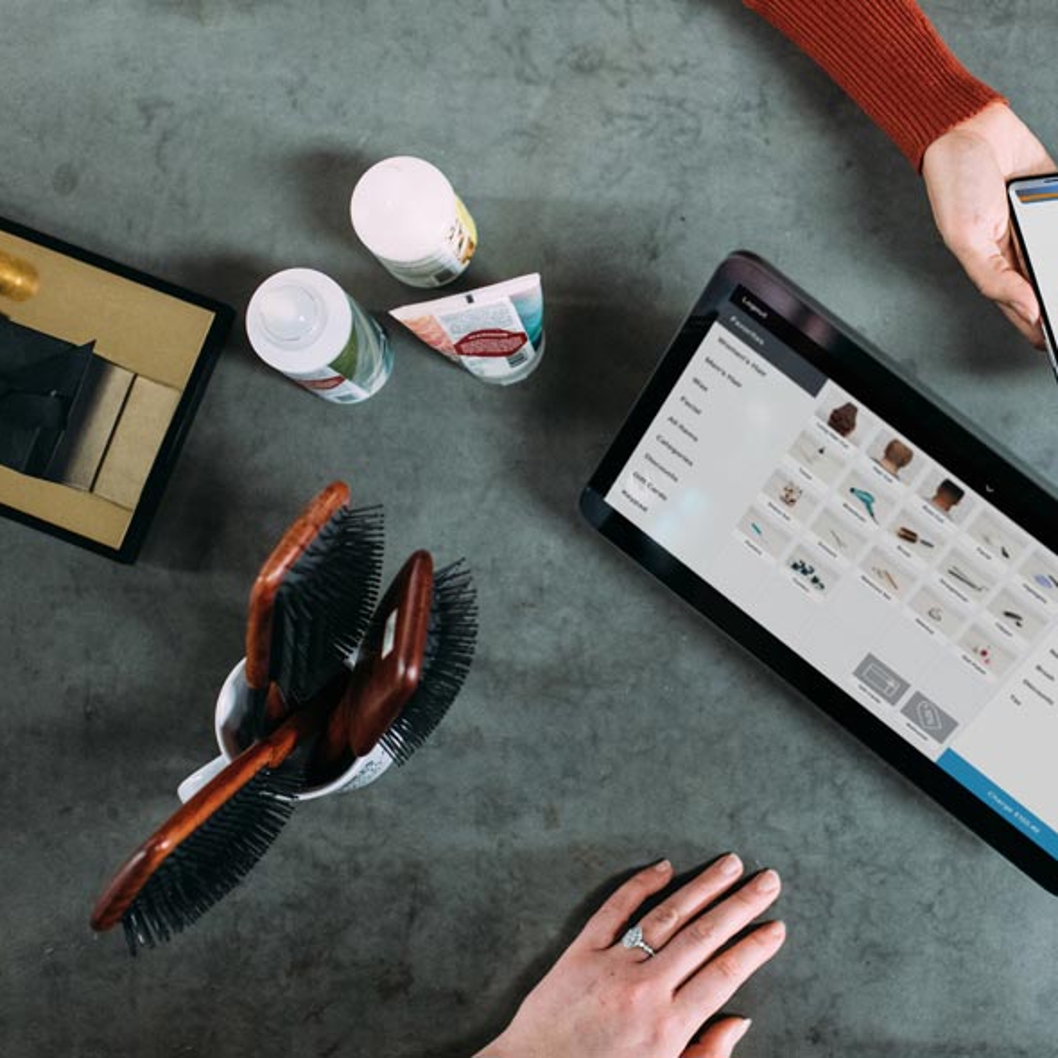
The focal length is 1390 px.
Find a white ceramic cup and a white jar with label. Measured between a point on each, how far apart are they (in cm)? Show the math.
White ceramic cup: at (232, 745), depth ≈ 72.3 cm
White jar with label: at (320, 336), depth ≈ 71.5 cm
Difference across the image ≈ 21.7 cm
Depth difference = 72.3 - 71.5 = 0.8 cm
Total distance = √(difference across the image² + depth difference²) = √(21.7² + 0.8²) = 21.7 cm
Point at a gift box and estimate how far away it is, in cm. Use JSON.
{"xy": [2, 391], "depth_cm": 72.8}
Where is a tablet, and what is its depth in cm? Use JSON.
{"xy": [920, 585], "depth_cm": 72.2}
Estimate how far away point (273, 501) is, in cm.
82.0
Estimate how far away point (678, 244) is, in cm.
82.0
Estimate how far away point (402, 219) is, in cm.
72.2
